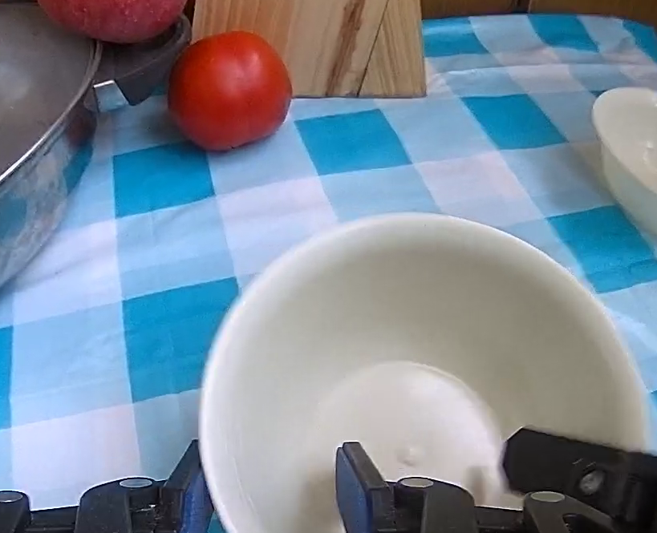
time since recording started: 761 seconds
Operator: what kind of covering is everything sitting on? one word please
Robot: tablecloth
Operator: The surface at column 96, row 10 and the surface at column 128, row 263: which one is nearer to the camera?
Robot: the surface at column 96, row 10
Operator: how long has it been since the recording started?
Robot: it's been 761 seconds since the recording started.
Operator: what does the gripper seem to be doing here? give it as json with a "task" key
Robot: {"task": "gripping or handling a white bowl"}
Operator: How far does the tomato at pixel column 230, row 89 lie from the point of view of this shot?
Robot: 30.6 centimeters
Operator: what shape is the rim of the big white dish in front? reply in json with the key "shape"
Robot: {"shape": "round"}
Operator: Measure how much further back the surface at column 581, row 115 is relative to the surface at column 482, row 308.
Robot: 21.6 centimeters
